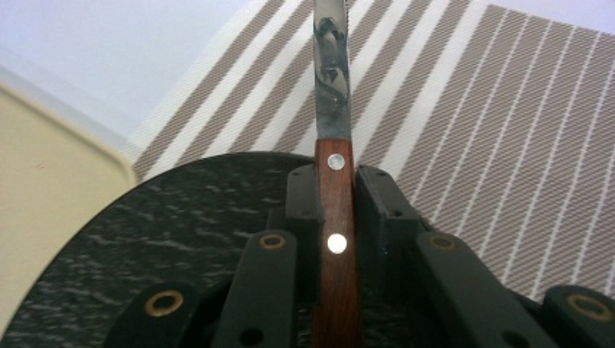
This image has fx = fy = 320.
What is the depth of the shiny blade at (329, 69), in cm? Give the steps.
Actual span ≈ 1.2 cm
Endpoints: (315, 70), (349, 69)
Apparent span = √((349 - 315)² + (70 - 69)²) = 34 px
Distance from the camera = focal length · actual span / apparent span = 320 · 1.2 / 34 = 11.3 cm
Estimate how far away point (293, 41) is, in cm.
21.1
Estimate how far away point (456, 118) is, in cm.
17.8
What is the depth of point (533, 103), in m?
0.176
